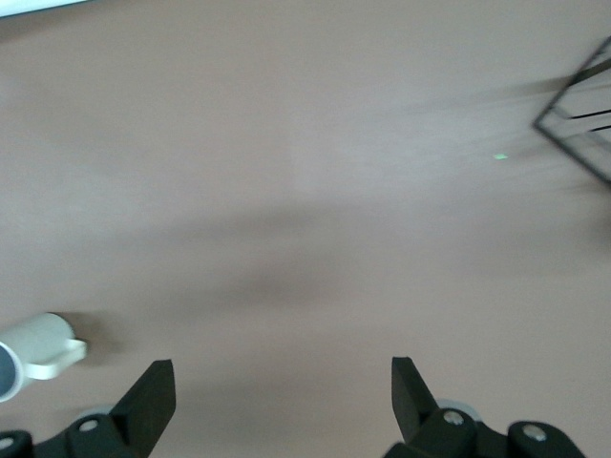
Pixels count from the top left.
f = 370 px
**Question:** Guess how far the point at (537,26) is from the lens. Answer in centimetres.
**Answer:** 42.3 centimetres

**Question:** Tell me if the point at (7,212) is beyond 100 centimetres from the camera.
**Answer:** No

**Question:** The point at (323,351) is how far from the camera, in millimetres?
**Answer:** 495 millimetres

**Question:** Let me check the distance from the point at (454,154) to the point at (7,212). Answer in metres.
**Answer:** 0.604 metres

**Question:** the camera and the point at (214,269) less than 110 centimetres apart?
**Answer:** Yes

